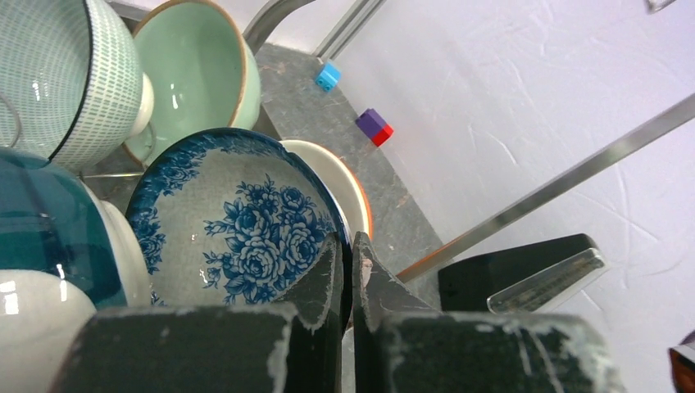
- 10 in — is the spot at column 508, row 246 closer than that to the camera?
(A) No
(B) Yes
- A
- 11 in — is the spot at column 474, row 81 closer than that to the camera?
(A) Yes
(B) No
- B
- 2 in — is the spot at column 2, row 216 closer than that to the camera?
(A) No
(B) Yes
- A
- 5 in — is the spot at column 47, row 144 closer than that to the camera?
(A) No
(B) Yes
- A
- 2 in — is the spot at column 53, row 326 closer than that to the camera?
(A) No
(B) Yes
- A
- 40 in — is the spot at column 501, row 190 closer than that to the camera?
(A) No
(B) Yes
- B
